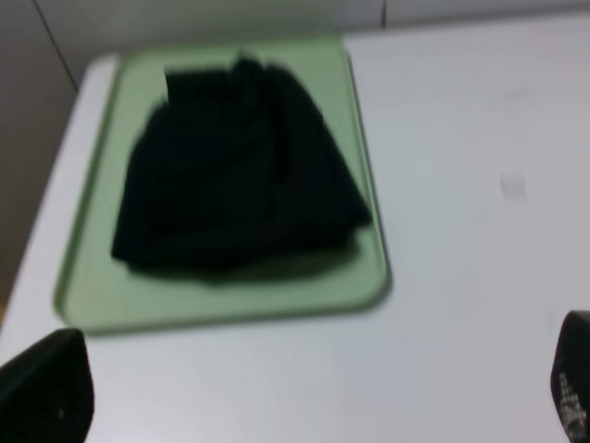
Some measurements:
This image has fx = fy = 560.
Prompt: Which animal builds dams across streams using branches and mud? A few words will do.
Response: The beaver

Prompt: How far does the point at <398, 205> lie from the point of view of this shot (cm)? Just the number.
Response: 47.2

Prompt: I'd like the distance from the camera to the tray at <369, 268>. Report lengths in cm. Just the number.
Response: 42.8

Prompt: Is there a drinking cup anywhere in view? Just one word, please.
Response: No

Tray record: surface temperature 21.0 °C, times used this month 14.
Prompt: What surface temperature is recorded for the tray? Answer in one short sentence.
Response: The tray's recorded surface temperature is 21.0 °C.

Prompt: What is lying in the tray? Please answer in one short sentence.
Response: A dark, bunched-up piece of cloth is lying in the tray.

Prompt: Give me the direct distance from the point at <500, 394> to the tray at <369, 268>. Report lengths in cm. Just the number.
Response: 12.4

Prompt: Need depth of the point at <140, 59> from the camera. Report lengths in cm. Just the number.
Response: 63.0

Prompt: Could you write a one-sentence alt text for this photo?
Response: A blurry view of a dark cloth in a pale green tray on a white surface, with black gripper tips at the lower edges.

